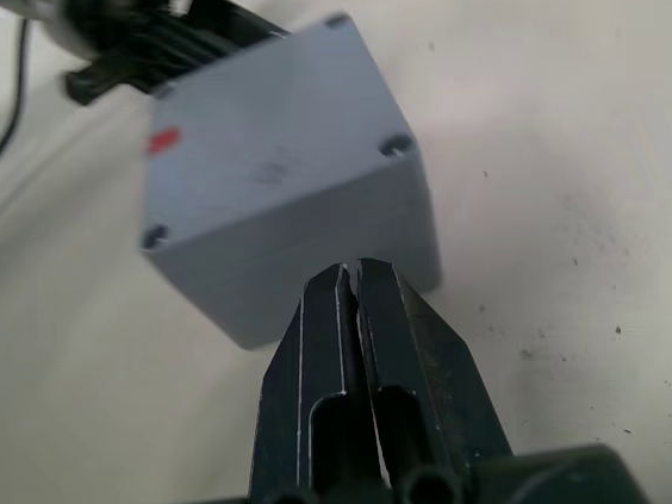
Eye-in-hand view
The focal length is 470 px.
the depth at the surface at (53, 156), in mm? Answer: 242
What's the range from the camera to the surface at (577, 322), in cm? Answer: 12.6
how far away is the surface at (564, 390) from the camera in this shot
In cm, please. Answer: 11.6
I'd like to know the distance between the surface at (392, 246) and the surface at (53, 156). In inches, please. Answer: 8.6
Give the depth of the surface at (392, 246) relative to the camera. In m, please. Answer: 0.109
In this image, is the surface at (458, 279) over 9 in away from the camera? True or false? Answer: False.
